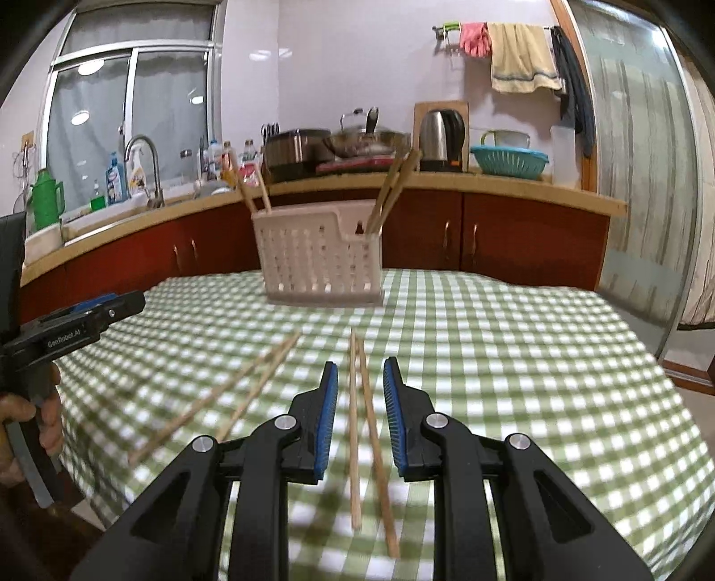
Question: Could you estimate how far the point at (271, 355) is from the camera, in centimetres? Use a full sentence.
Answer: The distance between the camera and the point at (271, 355) comes out to 30 cm.

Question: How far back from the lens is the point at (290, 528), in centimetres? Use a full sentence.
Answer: In camera coordinates, the point at (290, 528) has a depth of 13 cm.

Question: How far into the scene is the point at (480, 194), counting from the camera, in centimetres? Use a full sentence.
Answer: From where the picture was taken, the point at (480, 194) is about 56 cm away.

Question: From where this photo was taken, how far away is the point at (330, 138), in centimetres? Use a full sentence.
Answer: In camera coordinates, the point at (330, 138) has a depth of 91 cm.

